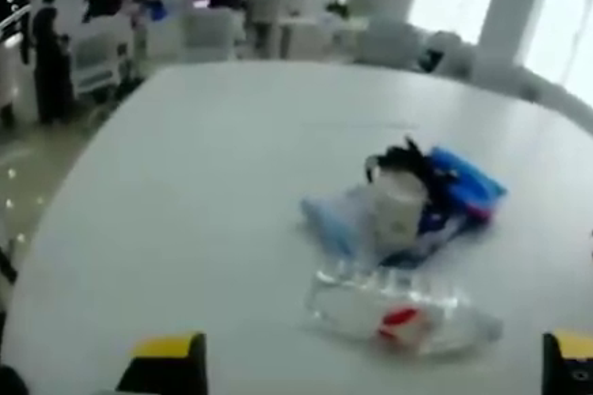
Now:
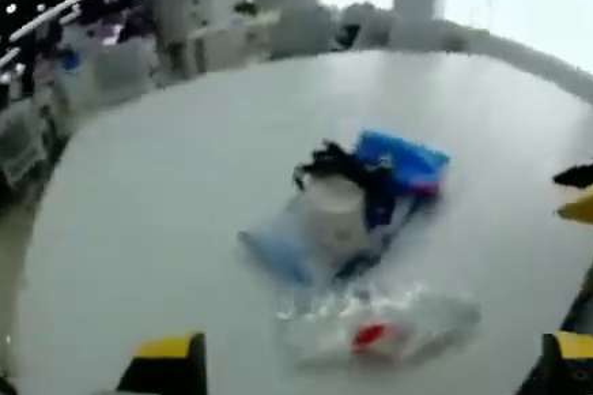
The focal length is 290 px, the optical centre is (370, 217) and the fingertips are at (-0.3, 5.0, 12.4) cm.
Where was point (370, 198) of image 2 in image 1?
[430, 203]
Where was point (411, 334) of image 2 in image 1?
[437, 329]
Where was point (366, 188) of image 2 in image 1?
[429, 192]
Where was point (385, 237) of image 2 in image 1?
[432, 245]
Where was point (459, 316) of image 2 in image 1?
[483, 329]
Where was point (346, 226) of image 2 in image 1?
[403, 220]
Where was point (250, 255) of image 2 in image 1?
[307, 224]
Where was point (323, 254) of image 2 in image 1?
[373, 242]
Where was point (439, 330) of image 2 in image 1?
[461, 340]
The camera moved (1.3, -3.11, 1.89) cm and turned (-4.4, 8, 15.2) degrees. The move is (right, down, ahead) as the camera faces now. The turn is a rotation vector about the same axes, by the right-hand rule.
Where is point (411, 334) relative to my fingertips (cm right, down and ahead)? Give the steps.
In image 1: (437, 329)
Lens distortion: small
Corrected for the turn = (437, 329) rotated by (4.4, -8, -15.2) degrees = (417, 287)
Shift in y = 287 − 334 = -47 px
Pixels from centre = 287 − 217 = 70 px
Depth = (focal length × move down − pixels from centre × move ahead) / shift = (290 × (-3.11) − 70 × 1.89) / (-47) = (-901.9 − 132.3) / (-47) = -1034.2 / (-47) = 22.0 cm
Right of the camera ≈ 3.3 cm
Down from the camera ≈ 9.4 cm
From the fingertips = (right, down, depth) − fingertips = (3.3, 9.4, 22.0) − (-0.3, 5.0, 12.4) = (3.6, 4.4, 9.6) cm
Is that point where the fingertips would close? no
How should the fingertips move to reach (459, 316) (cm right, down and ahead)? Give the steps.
In image 1: (483, 329)
Lens distortion: noticeable, but triangulation still works here
Corrected for the turn = (483, 329) rotated by (4.4, -8, -15.2) degrees = (457, 274)
Shift in y = 274 − 316 = -42 px
Pixels from centre = 274 − 217 = 57 px
Depth = (focal length × move down − pixels from centre × move ahead) / shift = (290 × (-3.11) − 57 × 1.89) / (-42) = (-901.9 − 107.73) / (-42) = -1009.63 / (-42) = 24.0 cm
Right of the camera ≈ 7.9 cm
Down from the camera ≈ 8.8 cm
From the fingertips = (right, down, depth) − fingertips = (7.9, 8.8, 24.0) − (-0.3, 5.0, 12.4) = (8.2, 3.8, 11.6) cm
Is that point where the fingertips would close? no
